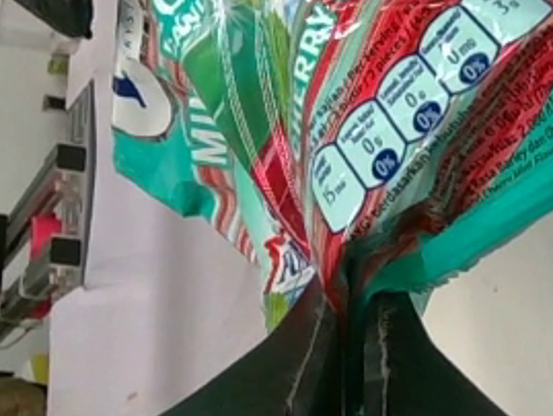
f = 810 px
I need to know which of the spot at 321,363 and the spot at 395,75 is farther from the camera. The spot at 395,75
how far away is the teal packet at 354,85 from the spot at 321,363 5.2 cm
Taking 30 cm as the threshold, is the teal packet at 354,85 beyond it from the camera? No
